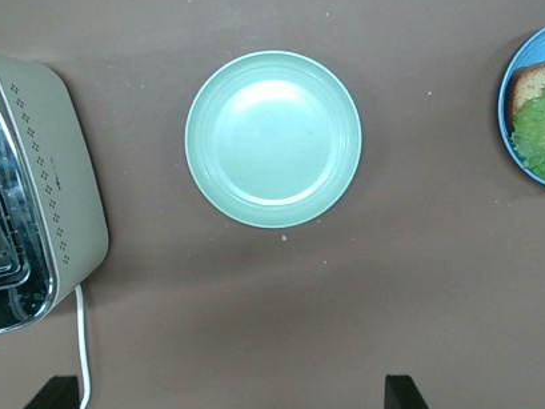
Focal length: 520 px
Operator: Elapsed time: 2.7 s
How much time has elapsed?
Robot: 2.7 s
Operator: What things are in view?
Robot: Toaster, green plate, blue plate, bread, lettuce, white cord, gripper tips
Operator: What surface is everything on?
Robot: Everything is on a plain grey-brown surface with a few small specks.
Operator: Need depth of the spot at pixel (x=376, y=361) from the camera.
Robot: 25.8 inches
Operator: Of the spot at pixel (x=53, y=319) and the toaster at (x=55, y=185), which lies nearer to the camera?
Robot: the toaster at (x=55, y=185)
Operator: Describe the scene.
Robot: An empty pale green plate sits near the top centre, with a white toaster and its cord at the left. At the right edge, a blue plate holding bread and lettuce is partly in view. Two dark gripper tips show along the bottom edge.
